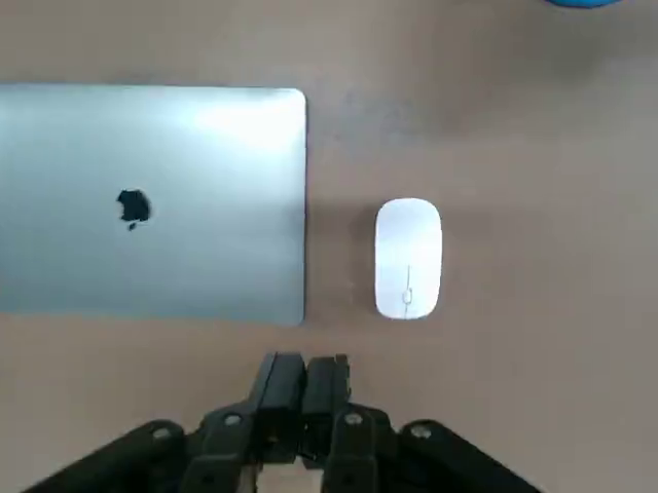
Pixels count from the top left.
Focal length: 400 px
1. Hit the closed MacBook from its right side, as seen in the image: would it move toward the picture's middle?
No
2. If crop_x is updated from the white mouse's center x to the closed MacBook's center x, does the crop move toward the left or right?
Left
